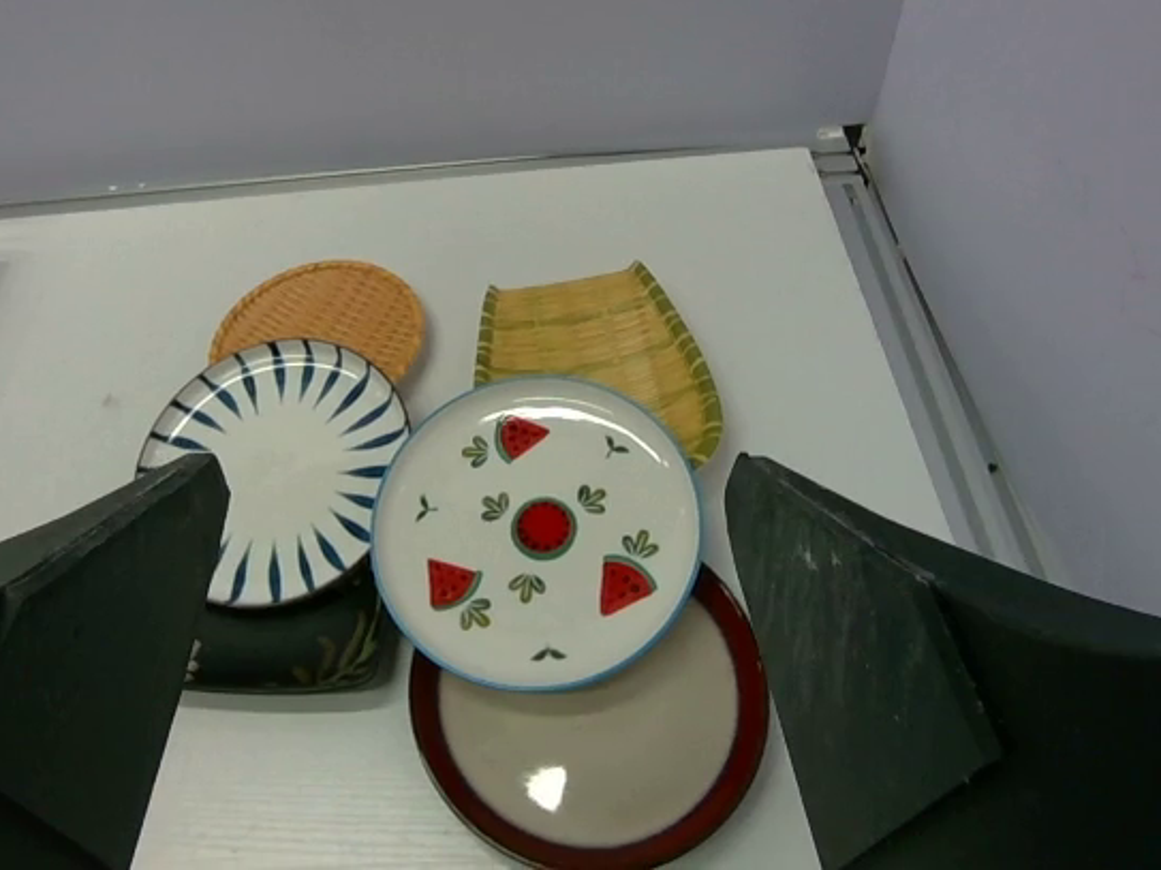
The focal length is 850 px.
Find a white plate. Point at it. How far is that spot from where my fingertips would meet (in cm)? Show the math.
Where the fingertips would meet: at (469, 471), depth ~ 14.9 cm
White plate: at (542, 518), depth ~ 53.5 cm
Ahead = object depth - fingertip depth = 53.5 - 14.9 = 38.6 cm
Right of the fingertips ~ 4.6 cm
Down from the fingertips ~ 8.4 cm
Total distance = sqrt(ahead**2 + right**2 + down**2) = sqrt(38.6**2 + 4.6**2 + 8.4**2) = 39.8 cm
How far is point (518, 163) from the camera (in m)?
0.826
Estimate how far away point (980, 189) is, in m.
0.590
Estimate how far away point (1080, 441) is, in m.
0.493
